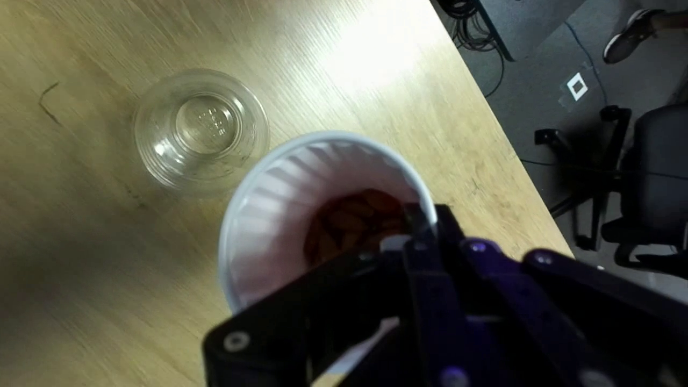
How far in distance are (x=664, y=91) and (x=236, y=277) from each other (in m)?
2.452

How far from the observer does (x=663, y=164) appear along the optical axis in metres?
1.259

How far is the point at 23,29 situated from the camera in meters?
0.345

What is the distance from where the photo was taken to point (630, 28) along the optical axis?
5.744ft

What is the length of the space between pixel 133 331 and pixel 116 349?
26 millimetres

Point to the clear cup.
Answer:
(201,126)

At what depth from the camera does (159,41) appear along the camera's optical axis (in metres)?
0.379

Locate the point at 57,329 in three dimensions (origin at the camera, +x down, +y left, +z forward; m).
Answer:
(0.140, 0.295, 0.403)

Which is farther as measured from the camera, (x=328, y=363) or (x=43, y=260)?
(x=43, y=260)

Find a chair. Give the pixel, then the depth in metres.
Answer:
(661, 156), 1.252 metres

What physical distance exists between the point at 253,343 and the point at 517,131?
182.1 centimetres

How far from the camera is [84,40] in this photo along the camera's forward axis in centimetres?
36.0

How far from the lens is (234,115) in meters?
0.414

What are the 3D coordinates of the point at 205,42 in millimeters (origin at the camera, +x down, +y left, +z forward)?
(-149, 139, 391)

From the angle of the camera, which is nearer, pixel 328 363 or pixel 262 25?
pixel 328 363

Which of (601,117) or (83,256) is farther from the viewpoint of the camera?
(601,117)

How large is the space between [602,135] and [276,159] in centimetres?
212.1

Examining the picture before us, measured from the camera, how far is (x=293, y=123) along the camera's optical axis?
0.435m

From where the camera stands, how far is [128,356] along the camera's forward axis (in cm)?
43.2
